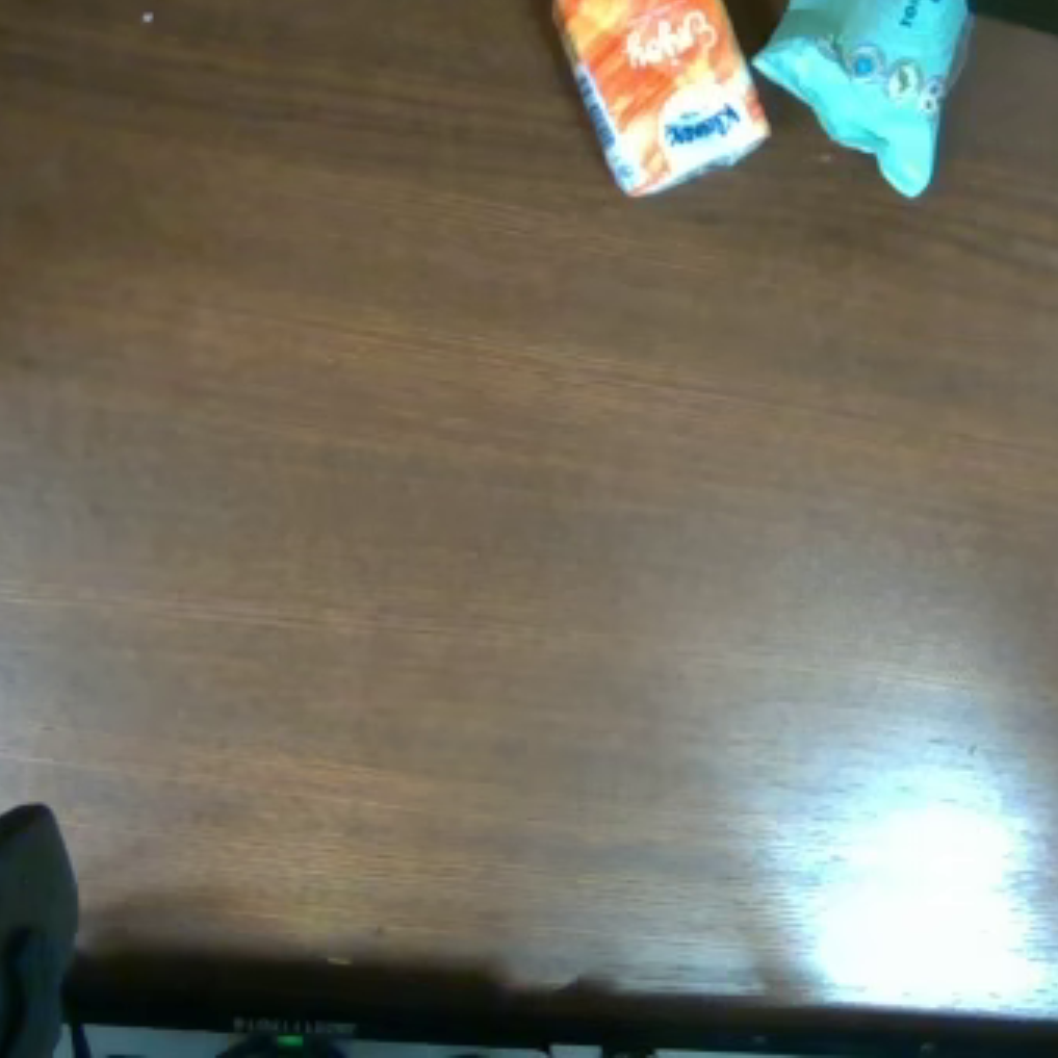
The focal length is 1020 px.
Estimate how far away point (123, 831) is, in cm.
37.6
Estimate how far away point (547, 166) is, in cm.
36.9
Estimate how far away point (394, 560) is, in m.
0.378
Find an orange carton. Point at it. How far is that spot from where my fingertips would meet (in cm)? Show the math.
Where the fingertips would meet: pixel (569, 856), depth ≈ 9.5 cm
Orange carton: pixel (644, 23), depth ≈ 34.0 cm
Ahead = object depth − fingertip depth = 34.0 − 9.5 = 24.5 cm
Right of the fingertips ≈ 2.3 cm
Down from the fingertips ≈ -19.3 cm
Distance = √(ahead² + right² + down²) = √(24.5² + 2.3² + (-19.3)²) = 31.3 cm
